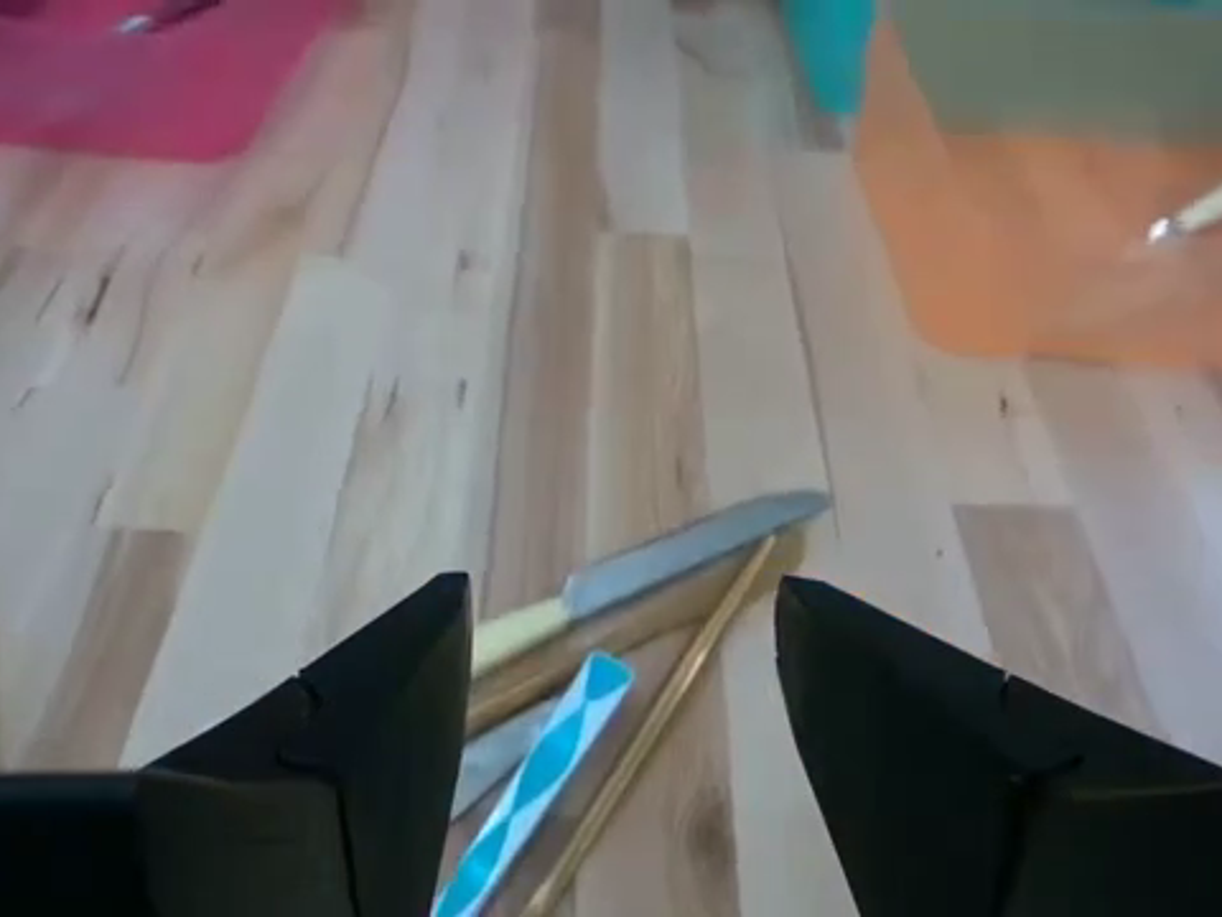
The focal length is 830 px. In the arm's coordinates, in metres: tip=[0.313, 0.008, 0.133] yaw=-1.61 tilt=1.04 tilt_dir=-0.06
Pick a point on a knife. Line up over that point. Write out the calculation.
Knife: at (622, 576)
Where the gripper would land: (570, 875)
Gap right in the picture ≈ 0.018 m
Gap up in the picture ≈ 0.089 m
Picture right, in the arm's axes = (cos(yaw), sin(yaw)) = (cos(-1.61), sin(-1.61)) = (-0.039, -0.999)
Picture up, in the arm's axes = (-sin(yaw), cos(yaw)) = (0.999, -0.039)
Move = gap right * picture right + gap up * picture up = 0.018 * (-0.039, -0.999) + 0.089 * (0.999, -0.039) = (0.088, -0.021) m
New position = tip + move = (0.313, 0.008) + (0.088, -0.021) = (0.401, -0.013) m
Distance to move = sqrt(0.088^2 + (-0.021)^2) = 0.090 m
Already lined up (within 0.02 m)? 0.090 >= 0.02, so no
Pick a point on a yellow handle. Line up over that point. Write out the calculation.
Yellow handle: at (507, 635)
Where the gripper would land: (570, 875)
Gap right in the picture ≈ -0.019 m
Gap up in the picture ≈ 0.065 m
Picture right, in the arm's axes = (cos(yaw), sin(yaw)) = (cos(-1.61), sin(-1.61)) = (-0.039, -0.999)
Picture up, in the arm's axes = (-sin(yaw), cos(yaw)) = (0.999, -0.039)
Move = gap right * picture right + gap up * picture up = -0.019 * (-0.039, -0.999) + 0.065 * (0.999, -0.039) = (0.066, 0.016) m
New position = tip + move = (0.313, 0.008) + (0.066, 0.016) = (0.379, 0.024) m
Distance to move = sqrt(0.066^2 + 0.016^2) = 0.068 m
Already lined up (within 0.02 m)? 0.068 >= 0.02, so no
